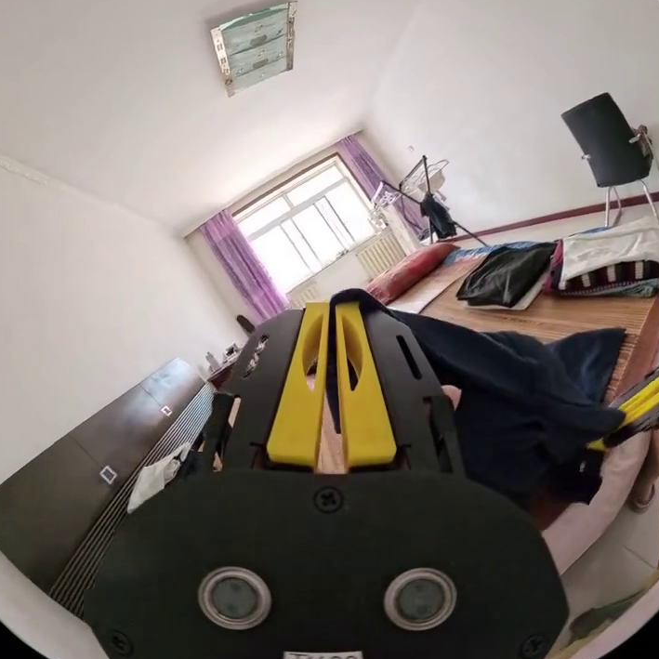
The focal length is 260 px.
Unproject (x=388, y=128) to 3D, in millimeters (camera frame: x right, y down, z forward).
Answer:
(1161, -3812, 4033)

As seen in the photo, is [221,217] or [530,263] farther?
[221,217]

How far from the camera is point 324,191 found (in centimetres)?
514.8

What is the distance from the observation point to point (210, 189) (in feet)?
12.659

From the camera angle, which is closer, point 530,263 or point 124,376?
point 530,263

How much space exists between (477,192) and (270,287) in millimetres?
4221

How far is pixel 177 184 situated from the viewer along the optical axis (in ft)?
10.330

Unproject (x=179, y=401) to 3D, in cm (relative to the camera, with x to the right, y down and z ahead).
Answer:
(-136.6, 68.6, 215.1)

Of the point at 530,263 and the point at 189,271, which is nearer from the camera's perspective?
the point at 530,263

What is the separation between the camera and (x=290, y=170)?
4.874 metres

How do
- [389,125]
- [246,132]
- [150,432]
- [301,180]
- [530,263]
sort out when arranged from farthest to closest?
[301,180] > [389,125] > [246,132] > [150,432] > [530,263]

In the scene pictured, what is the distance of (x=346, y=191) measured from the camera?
5.206m

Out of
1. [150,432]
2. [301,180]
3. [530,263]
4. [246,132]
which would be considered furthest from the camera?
[301,180]

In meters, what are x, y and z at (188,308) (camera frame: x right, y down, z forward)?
(-2.119, -0.286, 3.591)

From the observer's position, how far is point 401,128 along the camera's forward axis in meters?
3.756

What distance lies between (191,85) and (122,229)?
6.745 feet

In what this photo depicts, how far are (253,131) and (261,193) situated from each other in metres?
1.928

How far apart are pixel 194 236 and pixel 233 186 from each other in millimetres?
1456

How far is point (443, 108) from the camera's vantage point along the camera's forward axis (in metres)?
2.748

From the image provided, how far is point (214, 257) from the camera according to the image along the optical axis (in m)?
5.027

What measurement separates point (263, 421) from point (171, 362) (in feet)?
9.463

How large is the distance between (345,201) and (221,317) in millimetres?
3541

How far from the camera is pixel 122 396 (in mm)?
1565
